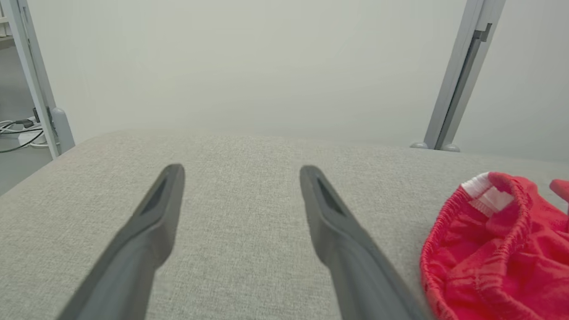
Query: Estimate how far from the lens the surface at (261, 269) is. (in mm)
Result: 230 millimeters.
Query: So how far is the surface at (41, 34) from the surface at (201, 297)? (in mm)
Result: 847 millimeters.
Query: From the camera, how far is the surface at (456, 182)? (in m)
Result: 0.353 meters.
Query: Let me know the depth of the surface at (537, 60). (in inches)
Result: 24.6 inches.
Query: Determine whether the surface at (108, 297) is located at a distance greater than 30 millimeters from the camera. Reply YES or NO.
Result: YES.
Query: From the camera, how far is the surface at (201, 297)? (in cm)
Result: 20.7 centimeters.
